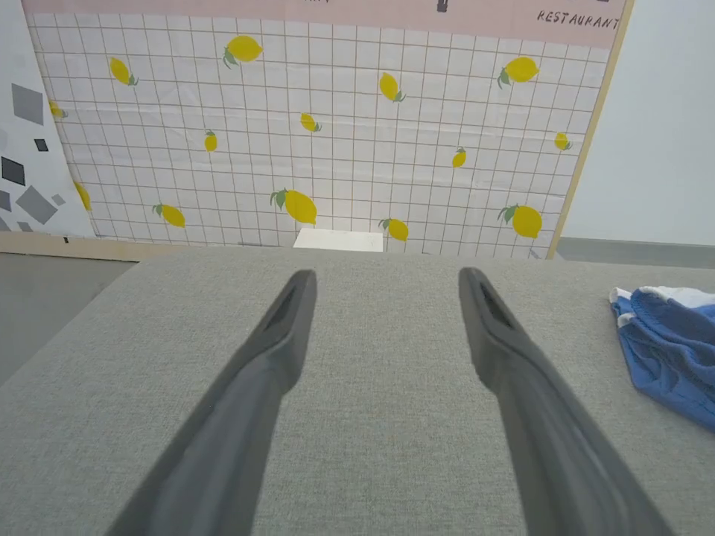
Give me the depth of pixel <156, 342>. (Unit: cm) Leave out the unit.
32.1
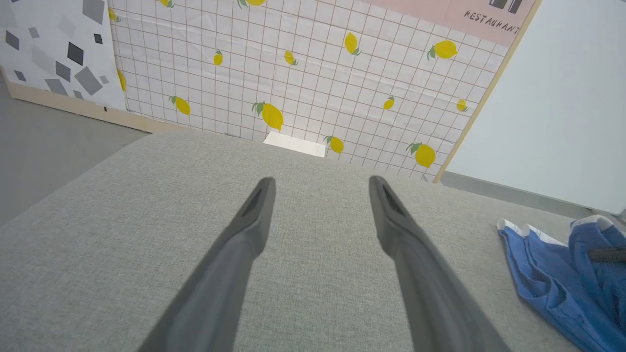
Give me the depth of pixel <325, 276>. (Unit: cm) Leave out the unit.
21.4
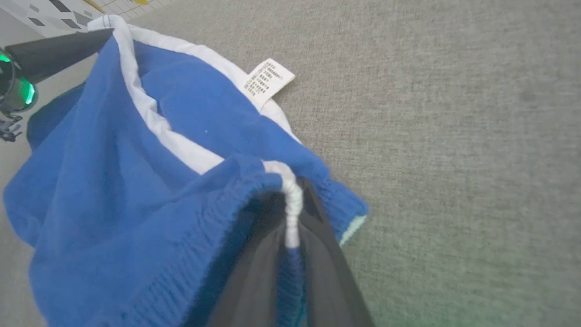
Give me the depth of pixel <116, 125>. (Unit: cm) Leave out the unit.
15.1
